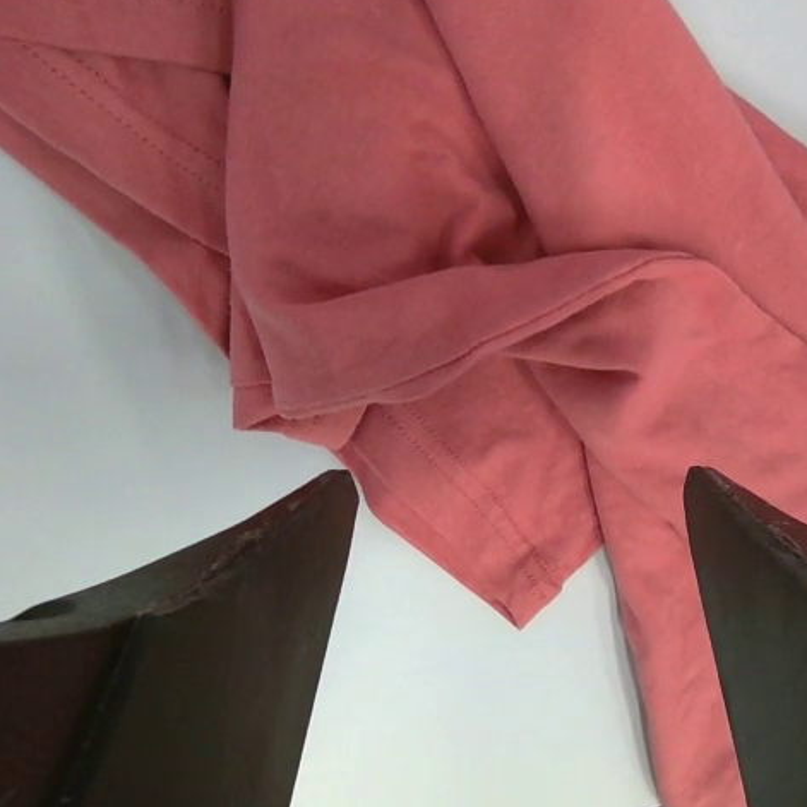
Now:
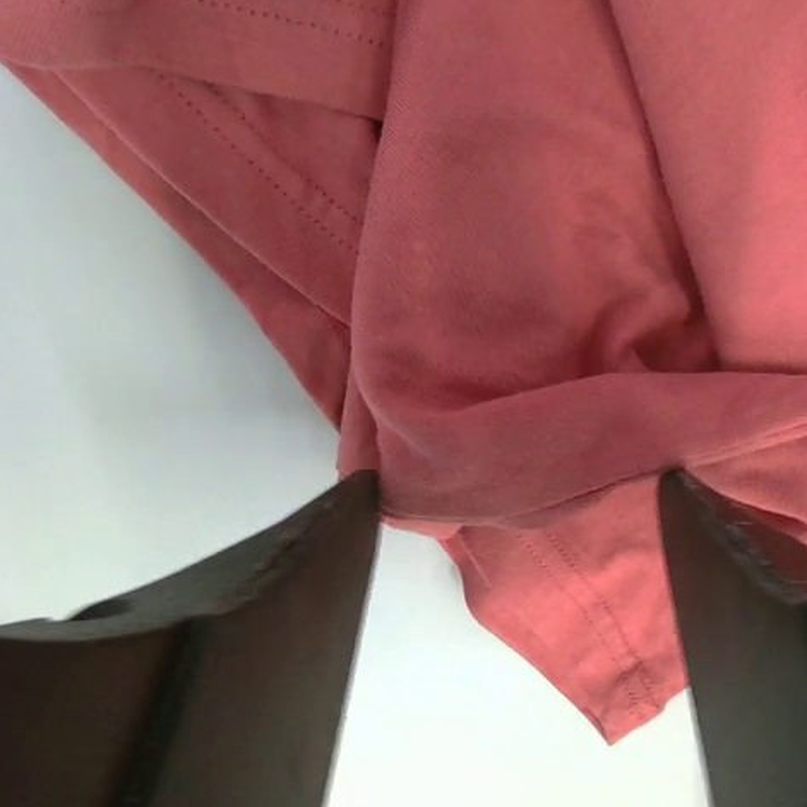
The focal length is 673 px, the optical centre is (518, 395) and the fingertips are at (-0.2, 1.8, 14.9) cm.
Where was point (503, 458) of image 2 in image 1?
[374, 336]
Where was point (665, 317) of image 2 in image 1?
[495, 221]
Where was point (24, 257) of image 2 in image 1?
out of view
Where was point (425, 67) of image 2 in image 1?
[262, 22]
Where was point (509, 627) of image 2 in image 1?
[412, 526]
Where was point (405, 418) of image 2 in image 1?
[284, 314]
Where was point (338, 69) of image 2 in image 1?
[186, 32]
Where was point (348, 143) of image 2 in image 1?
[204, 95]
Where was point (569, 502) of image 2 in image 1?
[439, 370]
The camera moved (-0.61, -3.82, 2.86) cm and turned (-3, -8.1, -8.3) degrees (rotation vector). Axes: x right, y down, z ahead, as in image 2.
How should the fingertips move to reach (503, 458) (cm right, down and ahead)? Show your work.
Same point in image 1: (374, 336)
Lens distortion: small
With the camera's turn undone = (374, 336) rotated by (3, 8.1, 8.3) degrees = (483, 289)
Shift in y = 289 - 458 = -169 px
Pixels from centre = 289 - 395 = -106 px
Depth = (focal length × move down - pixels from centre × move ahead) / shift = (673 × (-3.82) - (-106) × 2.86) / (-169) = (-2570.86 - (-303.16)) / (-169) = -2267.7 / (-169) = 13.4 cm
Right of the camera = (x - centre x) × depth / focal length = (503 - 518) × 13.4 / 673 = -0.3 cm
Down from the camera = (y - centre y) × depth / focal length = (458 - 395) × 13.4 / 673 = 1.3 cm
Offset = (right, down, depth) - fingertips = (-0.3, 1.3, 13.4) - (-0.2, 1.8, 14.9) = (-0.1, -0.5, -1.5) cm
Would closing now pinch that exact spot? maybe
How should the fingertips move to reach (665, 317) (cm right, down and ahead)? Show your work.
Same point in image 1: (495, 221)
Lens distortion: small
With the camera's turn undone = (495, 221) rotated by (3, 8.1, 8.3) degrees = (619, 187)
Shift in y = 187 - 317 = -130 px
Pixels from centre = 187 - 395 = -208 px
Depth = (focal length × move down - pixels from centre × move ahead) / shift = (673 × (-3.82) - (-208) × 2.86) / (-130) = (-2570.86 - (-594.88)) / (-130) = -1975.98 / (-130) = 15.2 cm
Right of the camera = (x - centre x) × depth / focal length = (665 - 518) × 15.2 / 673 = 3.3 cm
Down from the camera = (y - centre y) × depth / focal length = (317 - 395) × 15.2 / 673 = -1.8 cm
Offset = (right, down, depth) - fingertips = (3.3, -1.8, 15.2) - (-0.2, 1.8, 14.9) = (3.5, -3.6, 0.3) cm
Would closing now pinch that exact spot? no
